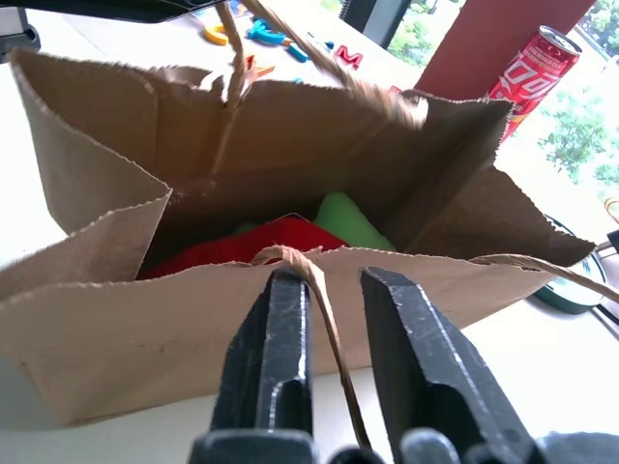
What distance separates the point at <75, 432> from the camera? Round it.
Its depth is about 17 cm.
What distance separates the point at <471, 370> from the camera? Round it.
Its depth is about 6 cm.
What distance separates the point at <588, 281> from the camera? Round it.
Its depth is about 18 cm.
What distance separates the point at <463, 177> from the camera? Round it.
Its depth is about 23 cm.
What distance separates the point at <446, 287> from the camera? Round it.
Its depth is about 17 cm.
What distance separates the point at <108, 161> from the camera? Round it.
Its depth is about 11 cm.
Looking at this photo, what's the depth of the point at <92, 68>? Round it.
Roughly 13 cm from the viewpoint.
